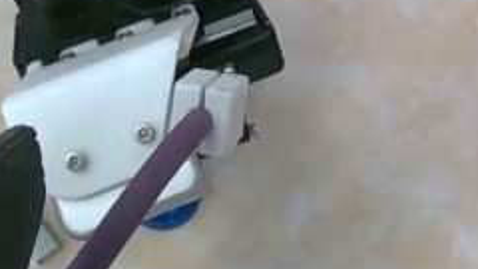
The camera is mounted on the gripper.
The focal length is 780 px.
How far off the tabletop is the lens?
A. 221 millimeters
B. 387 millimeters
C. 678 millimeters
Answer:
B
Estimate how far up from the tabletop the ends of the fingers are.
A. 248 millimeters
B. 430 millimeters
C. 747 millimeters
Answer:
A
